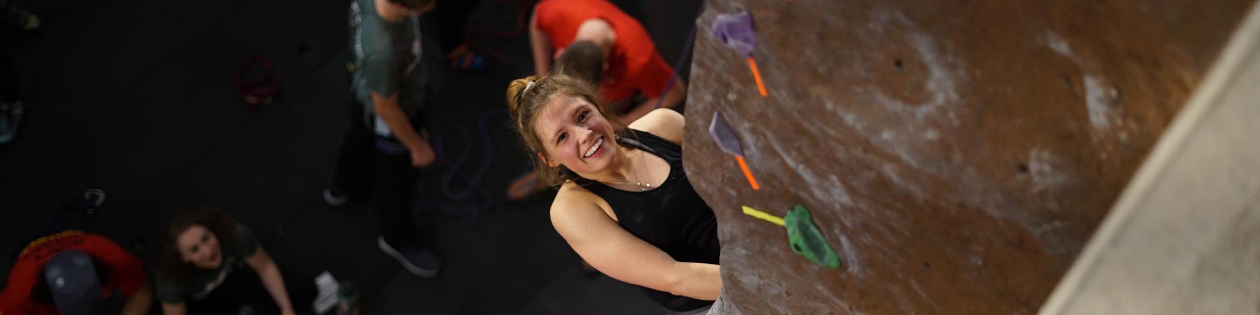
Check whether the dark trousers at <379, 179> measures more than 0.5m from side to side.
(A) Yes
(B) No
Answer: B
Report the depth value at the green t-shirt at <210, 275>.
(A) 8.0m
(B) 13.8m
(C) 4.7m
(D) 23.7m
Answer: C
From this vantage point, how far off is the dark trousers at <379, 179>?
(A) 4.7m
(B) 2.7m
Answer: A
